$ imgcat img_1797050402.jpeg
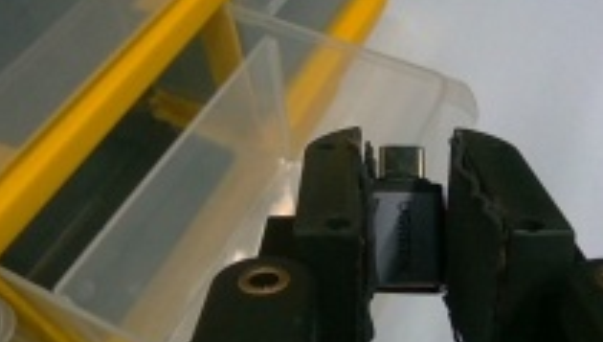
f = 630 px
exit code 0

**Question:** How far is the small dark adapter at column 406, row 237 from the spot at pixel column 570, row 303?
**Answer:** About 1.0in

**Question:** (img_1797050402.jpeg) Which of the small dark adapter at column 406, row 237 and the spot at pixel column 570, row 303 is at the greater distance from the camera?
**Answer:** The small dark adapter at column 406, row 237

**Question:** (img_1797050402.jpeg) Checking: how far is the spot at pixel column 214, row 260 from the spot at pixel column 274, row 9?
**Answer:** About 4.3in

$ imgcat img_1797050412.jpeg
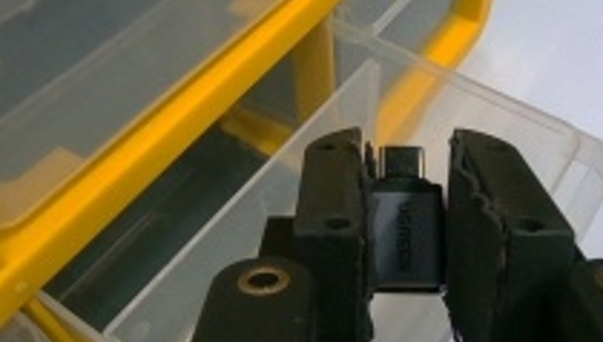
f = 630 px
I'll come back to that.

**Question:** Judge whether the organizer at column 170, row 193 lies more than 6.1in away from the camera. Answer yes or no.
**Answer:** Yes

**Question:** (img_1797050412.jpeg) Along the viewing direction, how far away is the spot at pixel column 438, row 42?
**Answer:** About 12.1in

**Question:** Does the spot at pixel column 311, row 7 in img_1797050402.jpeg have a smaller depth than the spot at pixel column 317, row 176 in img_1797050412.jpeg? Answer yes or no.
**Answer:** No

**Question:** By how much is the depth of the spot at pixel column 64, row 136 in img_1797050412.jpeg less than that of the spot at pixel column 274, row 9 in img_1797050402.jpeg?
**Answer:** 4.1in

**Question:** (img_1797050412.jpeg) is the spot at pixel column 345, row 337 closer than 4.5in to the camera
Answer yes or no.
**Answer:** Yes

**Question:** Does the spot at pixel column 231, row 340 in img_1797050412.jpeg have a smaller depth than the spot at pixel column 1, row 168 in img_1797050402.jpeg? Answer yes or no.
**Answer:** Yes

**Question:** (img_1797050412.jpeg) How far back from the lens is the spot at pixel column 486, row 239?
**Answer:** About 3.0in

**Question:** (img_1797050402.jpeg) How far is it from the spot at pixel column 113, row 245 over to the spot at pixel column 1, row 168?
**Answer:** About 1.5in

